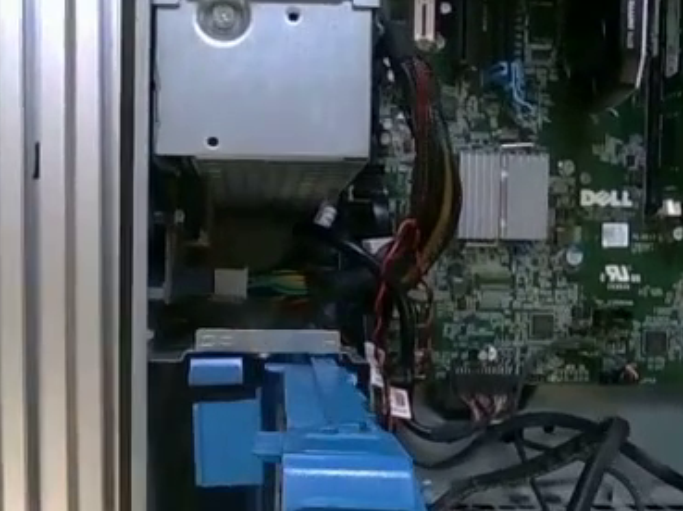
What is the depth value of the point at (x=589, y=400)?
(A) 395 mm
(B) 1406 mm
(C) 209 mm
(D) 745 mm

(A)

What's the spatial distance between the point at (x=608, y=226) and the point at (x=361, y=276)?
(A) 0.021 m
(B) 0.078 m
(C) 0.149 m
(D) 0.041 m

(C)

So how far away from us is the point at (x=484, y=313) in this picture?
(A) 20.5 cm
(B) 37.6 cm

(B)

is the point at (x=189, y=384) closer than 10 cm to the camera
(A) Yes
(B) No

(B)

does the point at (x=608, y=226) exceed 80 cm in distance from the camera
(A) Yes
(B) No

(B)

